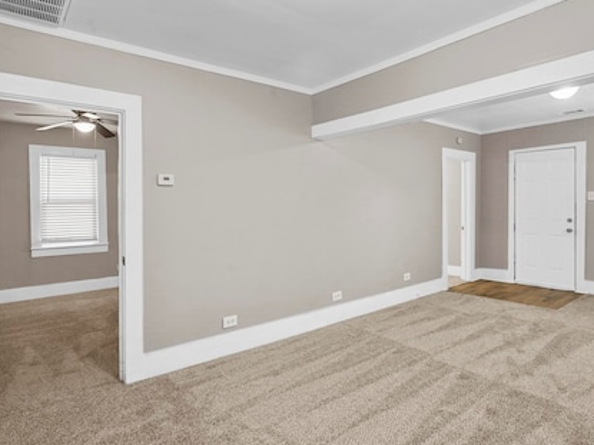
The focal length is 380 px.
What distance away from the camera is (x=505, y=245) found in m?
6.17

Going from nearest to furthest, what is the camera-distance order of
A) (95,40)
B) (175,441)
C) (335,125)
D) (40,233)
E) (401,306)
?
(175,441) < (95,40) < (335,125) < (401,306) < (40,233)

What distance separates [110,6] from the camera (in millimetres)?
2449

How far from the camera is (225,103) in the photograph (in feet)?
11.5

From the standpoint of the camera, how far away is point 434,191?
5.52 meters

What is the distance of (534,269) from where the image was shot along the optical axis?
5839 millimetres

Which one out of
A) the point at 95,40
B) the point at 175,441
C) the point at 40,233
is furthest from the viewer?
the point at 40,233

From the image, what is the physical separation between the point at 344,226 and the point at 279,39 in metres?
2.23

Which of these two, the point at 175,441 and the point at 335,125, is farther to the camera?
the point at 335,125

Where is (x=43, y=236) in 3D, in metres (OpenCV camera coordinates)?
(-3.74, 0.21, 5.84)

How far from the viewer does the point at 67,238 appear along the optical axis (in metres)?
6.07

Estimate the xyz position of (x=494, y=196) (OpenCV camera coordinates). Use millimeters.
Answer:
(3382, -440, 6327)

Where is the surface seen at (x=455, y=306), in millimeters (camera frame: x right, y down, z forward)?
(2037, 1076, 4775)

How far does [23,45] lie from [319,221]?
287 cm

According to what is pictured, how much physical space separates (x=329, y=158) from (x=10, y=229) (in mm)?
4671

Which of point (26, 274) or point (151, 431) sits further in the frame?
point (26, 274)

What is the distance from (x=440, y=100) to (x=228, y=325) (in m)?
2.63

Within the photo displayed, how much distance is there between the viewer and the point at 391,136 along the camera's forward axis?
4952 millimetres

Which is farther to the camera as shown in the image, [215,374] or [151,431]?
[215,374]

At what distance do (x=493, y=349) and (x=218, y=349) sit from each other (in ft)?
8.16

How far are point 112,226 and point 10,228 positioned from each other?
1.31 metres

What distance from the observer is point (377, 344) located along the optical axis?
363 centimetres

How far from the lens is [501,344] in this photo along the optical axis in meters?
3.52
